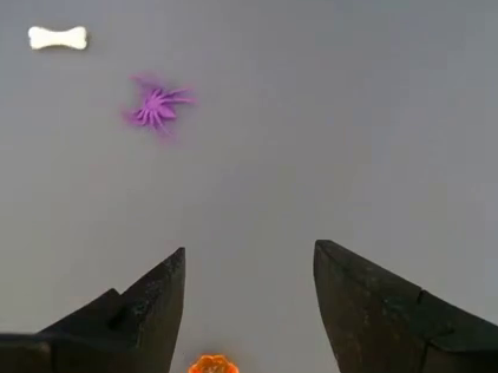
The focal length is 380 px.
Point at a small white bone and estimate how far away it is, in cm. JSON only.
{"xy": [45, 38], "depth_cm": 17.0}
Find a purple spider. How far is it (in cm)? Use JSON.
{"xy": [156, 110], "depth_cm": 17.3}
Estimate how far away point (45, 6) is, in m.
0.173
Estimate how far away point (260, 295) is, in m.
0.179
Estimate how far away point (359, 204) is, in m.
0.180
